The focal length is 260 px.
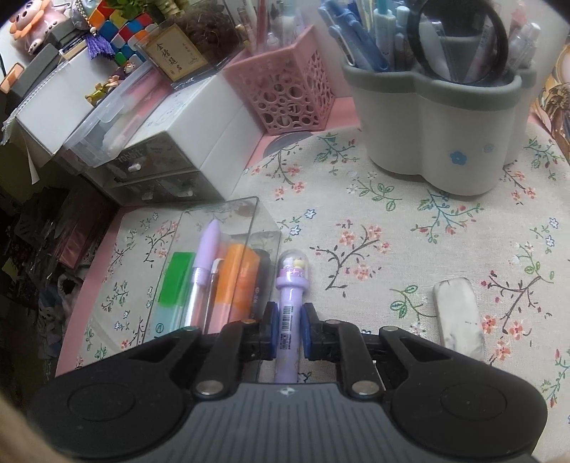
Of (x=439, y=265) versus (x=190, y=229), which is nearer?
(x=439, y=265)

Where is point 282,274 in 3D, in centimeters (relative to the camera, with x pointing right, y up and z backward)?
(-0.2, -1.6, -15.6)

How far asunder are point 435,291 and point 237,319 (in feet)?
0.380

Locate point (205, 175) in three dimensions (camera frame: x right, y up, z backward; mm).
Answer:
(-73, 64, -222)

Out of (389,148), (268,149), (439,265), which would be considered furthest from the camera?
(268,149)

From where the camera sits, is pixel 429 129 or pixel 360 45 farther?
pixel 429 129

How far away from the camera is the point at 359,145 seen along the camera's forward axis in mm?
222

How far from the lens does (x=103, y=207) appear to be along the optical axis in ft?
1.630

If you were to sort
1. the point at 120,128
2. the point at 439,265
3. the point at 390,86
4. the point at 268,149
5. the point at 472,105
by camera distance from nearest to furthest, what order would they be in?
the point at 472,105 → the point at 390,86 → the point at 439,265 → the point at 120,128 → the point at 268,149

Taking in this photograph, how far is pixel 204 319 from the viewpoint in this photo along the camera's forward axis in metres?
0.146

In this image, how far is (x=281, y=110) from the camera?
25.0cm

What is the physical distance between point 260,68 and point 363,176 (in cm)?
13.7

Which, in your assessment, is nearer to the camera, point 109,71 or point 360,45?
point 360,45

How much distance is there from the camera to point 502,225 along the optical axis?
5.47 inches

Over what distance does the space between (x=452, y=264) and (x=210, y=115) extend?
8.99 inches

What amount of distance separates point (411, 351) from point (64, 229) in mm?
654

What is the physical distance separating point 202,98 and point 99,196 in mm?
452

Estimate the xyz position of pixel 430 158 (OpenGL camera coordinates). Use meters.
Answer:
(0.096, 0.060, -0.152)

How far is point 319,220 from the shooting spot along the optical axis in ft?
0.663

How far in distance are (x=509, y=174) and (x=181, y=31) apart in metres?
0.303

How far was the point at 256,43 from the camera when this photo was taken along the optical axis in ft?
0.608

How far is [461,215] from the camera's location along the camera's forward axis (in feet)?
0.514

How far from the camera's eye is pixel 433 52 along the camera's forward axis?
0.327ft
